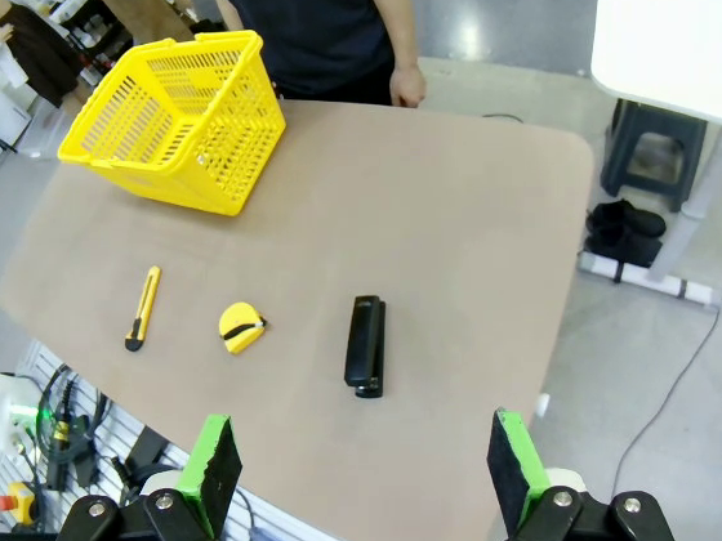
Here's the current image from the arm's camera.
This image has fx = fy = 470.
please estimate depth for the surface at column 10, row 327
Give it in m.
The distance between the lens and the surface at column 10, row 327 is 2.224 m.

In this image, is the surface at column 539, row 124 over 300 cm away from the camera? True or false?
False.

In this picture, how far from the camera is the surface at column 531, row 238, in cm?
The camera is separated from the surface at column 531, row 238 by 55.6 cm.

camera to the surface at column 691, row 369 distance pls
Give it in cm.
The surface at column 691, row 369 sits 118.5 cm from the camera.

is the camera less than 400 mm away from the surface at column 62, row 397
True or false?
False.

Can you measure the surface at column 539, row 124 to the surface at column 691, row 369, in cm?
The 3D distance between the surface at column 539, row 124 and the surface at column 691, row 369 comes to 107.3 cm.

